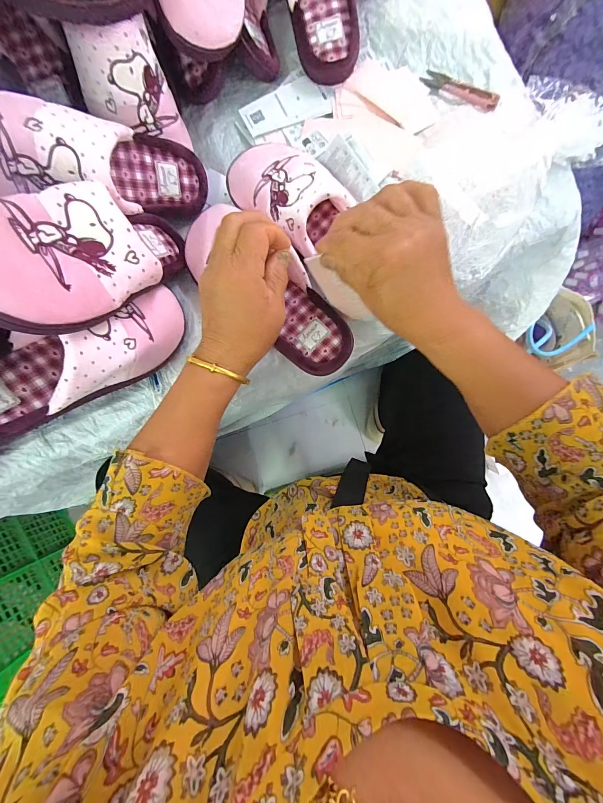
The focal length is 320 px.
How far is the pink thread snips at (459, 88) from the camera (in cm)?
40.2
